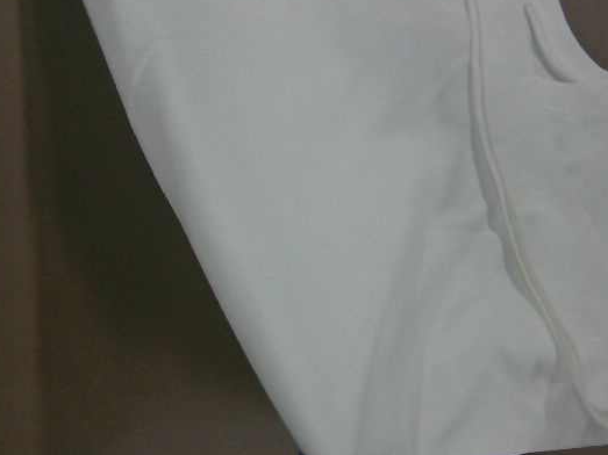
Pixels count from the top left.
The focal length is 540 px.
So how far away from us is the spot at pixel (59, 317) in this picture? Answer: approximately 0.256 m
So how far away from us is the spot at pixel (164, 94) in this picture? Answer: approximately 0.194 m
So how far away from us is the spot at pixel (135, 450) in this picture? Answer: approximately 0.266 m
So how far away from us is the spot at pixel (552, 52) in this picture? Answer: approximately 0.364 m
